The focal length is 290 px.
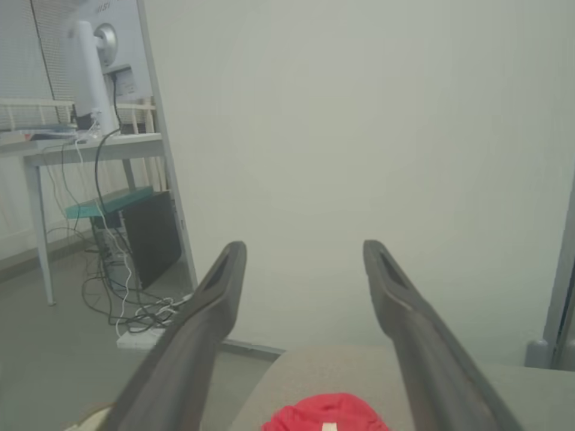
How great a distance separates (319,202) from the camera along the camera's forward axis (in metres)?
0.717

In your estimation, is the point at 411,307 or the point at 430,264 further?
the point at 430,264

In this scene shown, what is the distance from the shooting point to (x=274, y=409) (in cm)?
39.4

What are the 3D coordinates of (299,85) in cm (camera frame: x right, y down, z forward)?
(2.9, -28.6, 66.1)

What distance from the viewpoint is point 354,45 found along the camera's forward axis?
59.9 cm

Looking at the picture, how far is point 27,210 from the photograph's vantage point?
1544 millimetres

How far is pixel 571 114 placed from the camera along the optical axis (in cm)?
50.0

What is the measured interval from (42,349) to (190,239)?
2.394 feet

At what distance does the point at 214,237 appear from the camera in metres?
0.860

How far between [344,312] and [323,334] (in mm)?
101

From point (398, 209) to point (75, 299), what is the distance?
4.841 feet

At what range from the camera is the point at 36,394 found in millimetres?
851

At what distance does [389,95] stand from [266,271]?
535 mm

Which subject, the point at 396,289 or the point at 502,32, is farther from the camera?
the point at 502,32

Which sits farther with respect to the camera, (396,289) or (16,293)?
(16,293)

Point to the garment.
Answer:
(324, 419)

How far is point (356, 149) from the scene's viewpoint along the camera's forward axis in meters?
0.655

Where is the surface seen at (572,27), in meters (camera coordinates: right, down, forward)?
(0.495, -0.330, 0.461)
